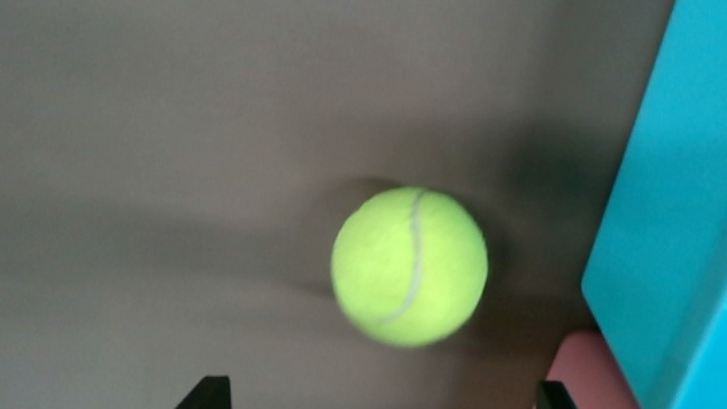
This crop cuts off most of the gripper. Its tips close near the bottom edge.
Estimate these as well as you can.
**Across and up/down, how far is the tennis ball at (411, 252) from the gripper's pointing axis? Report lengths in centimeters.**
right 0.7; up 3.9

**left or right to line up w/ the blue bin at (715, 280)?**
right

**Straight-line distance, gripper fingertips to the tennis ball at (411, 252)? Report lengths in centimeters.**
4.7

